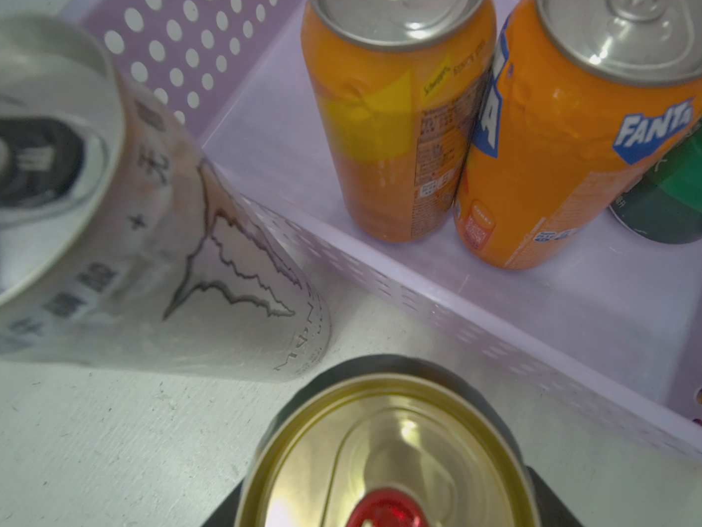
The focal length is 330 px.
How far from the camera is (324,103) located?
12.2 cm

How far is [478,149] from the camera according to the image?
5.23 inches

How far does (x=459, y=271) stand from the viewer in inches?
7.52

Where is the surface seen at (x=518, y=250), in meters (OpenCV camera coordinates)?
(0.082, -0.005, 0.159)

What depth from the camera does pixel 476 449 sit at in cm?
6.3

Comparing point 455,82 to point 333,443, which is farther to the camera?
point 455,82

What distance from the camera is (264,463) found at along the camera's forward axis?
0.217 feet

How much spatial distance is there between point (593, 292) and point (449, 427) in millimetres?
164

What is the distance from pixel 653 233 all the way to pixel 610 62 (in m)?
0.13

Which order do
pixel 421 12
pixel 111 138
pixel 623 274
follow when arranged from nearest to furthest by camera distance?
pixel 111 138 → pixel 421 12 → pixel 623 274

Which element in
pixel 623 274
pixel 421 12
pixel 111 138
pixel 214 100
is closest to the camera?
pixel 111 138

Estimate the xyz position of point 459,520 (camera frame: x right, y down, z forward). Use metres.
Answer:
(0.021, 0.046, 0.060)

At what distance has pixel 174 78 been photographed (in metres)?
0.22

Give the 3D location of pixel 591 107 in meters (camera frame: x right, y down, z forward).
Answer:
(0.067, -0.040, 0.092)

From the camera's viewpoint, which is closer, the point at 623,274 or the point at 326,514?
the point at 326,514

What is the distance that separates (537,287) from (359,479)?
0.16 meters

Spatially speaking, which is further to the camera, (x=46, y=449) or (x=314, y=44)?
(x=46, y=449)

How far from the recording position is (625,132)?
9.3 cm

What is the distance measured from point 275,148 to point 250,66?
0.07m

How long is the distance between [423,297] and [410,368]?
0.05 metres

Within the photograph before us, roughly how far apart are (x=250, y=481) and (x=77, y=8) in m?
0.21

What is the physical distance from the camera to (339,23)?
10.4 centimetres

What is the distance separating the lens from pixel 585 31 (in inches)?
3.64
